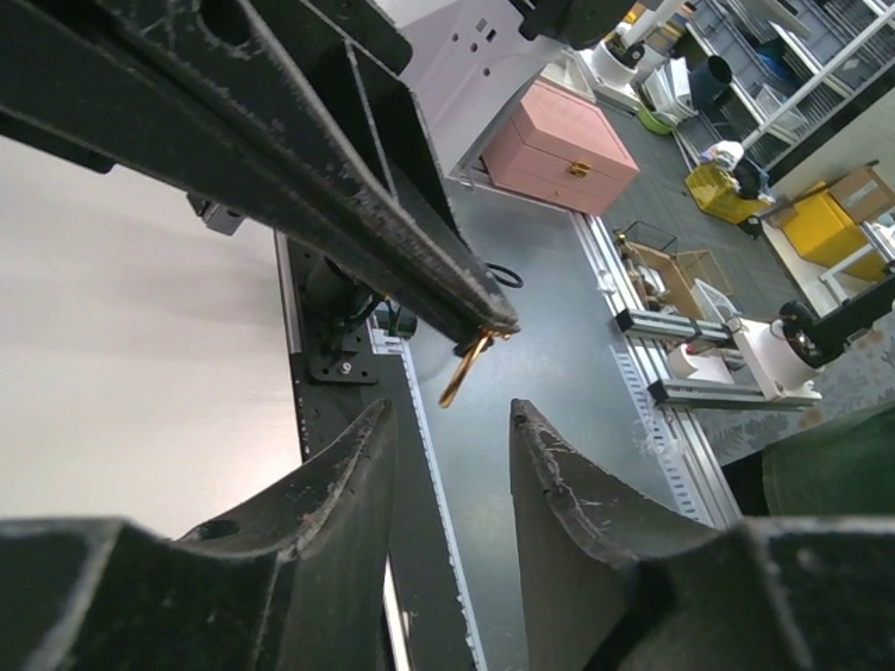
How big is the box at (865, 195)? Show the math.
True size ≈ 32.8 cm
Edges: (848, 175), (880, 214)
Apparent size = sqrt((880 - 848)^2 + (214 - 175)^2) = 50 px
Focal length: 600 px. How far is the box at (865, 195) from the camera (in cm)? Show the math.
Distance = focal length * true size / apparent size = 600 * 32.8 / 50 = 393.6 cm
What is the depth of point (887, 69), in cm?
352.8
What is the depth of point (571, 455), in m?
0.106
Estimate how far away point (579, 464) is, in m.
0.100
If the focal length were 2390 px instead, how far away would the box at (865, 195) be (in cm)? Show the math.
Distance = focal length * true size / apparent size = 2390 * 32.8 / 50 = 1567.8 cm
